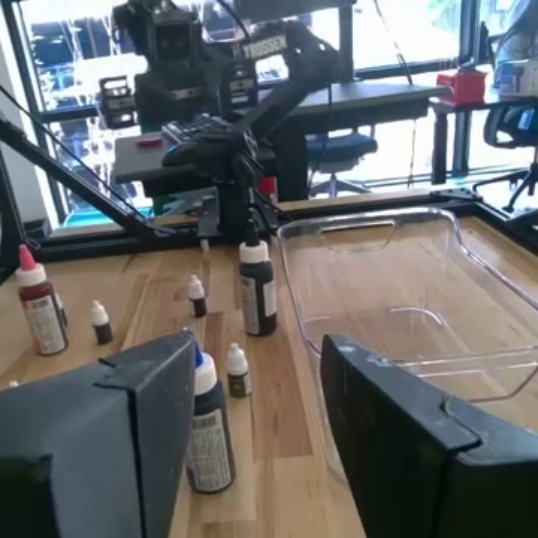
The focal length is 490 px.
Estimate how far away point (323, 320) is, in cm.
52.0
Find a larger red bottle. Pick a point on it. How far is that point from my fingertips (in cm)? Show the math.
Where the fingertips would meet: pixel (265, 353), depth ≈ 10.9 cm
Larger red bottle: pixel (38, 296), depth ≈ 49.3 cm
Ahead = object depth − fingertip depth = 49.3 − 10.9 = 38.4 cm
Right of the fingertips ≈ -19.3 cm
Down from the fingertips ≈ 0.8 cm
Straight-line distance = √(ahead² + right² + down²) = √(38.4² + (-19.3)² + 0.8²) = 43.0 cm
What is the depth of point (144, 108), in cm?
54.2
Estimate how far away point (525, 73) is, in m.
2.135
